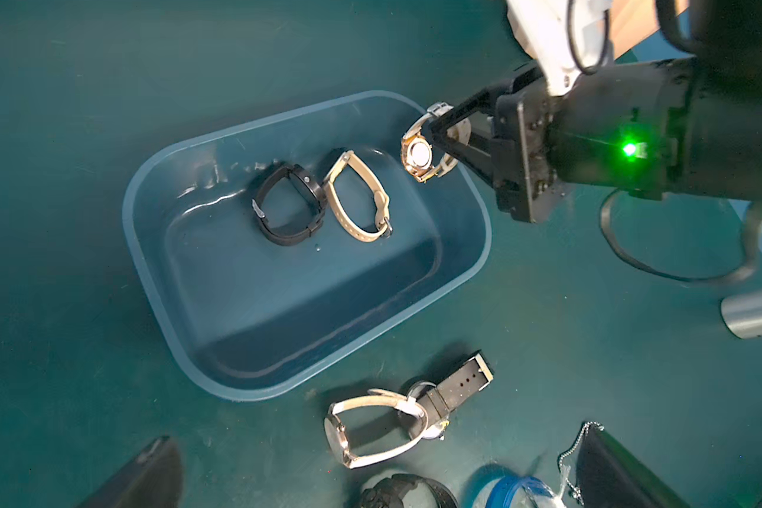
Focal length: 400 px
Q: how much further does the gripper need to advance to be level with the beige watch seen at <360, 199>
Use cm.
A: 25.2 cm.
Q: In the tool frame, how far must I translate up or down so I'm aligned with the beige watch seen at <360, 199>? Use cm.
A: 6.7 cm down.
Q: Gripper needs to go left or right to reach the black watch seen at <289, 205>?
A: Left.
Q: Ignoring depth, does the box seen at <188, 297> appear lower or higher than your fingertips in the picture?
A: Higher.
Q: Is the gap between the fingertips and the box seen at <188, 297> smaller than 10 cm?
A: No.
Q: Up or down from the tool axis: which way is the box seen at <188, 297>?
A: Down.
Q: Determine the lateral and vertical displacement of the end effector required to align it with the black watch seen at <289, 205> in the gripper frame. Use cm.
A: 7.5 cm left, 5.9 cm down.
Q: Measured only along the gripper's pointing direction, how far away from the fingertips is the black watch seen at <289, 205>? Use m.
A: 0.227 m.
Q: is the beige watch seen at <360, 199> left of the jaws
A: Yes.
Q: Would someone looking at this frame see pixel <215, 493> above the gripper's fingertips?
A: No.
